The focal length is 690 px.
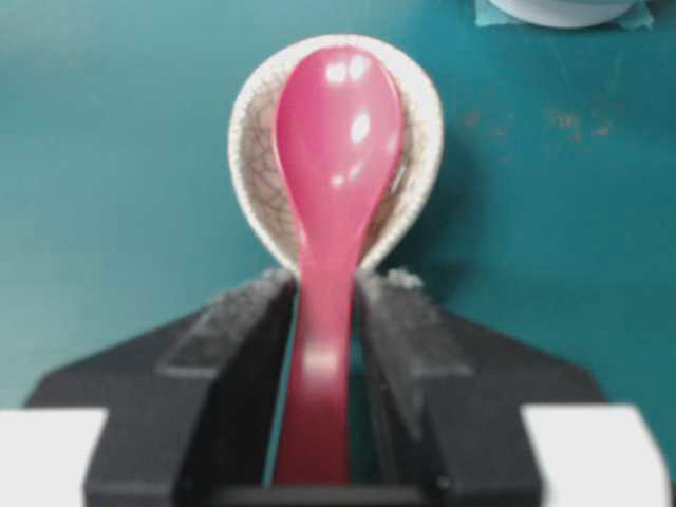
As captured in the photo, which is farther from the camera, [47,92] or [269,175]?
[47,92]

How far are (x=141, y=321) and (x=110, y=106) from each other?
0.090 meters

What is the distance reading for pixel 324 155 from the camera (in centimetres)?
19.9

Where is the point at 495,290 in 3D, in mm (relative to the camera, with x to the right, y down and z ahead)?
(48, 8, 202)

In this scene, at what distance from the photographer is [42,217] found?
22.3cm

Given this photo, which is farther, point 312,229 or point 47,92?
point 47,92

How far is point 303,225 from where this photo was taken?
18.8 centimetres

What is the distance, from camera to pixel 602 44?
253mm

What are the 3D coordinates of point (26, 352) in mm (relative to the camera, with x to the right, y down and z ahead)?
(-89, 26, 199)

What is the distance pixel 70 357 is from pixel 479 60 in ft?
0.567

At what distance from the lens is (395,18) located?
265 millimetres

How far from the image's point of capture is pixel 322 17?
26.8 centimetres

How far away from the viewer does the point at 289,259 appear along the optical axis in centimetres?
18.9

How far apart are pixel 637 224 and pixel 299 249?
0.106 m

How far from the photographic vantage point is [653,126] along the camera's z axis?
23.2 centimetres

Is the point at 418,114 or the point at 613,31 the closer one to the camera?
the point at 418,114

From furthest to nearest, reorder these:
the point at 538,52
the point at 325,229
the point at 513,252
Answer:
the point at 538,52 > the point at 513,252 > the point at 325,229

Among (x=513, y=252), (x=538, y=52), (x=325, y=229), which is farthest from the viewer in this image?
(x=538, y=52)

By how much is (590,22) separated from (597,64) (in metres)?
0.017

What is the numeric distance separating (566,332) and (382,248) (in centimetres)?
5.8

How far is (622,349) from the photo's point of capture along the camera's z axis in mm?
191

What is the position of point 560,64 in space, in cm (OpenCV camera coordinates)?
(8.2, -7.2, 24.9)

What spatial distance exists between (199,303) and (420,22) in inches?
5.55
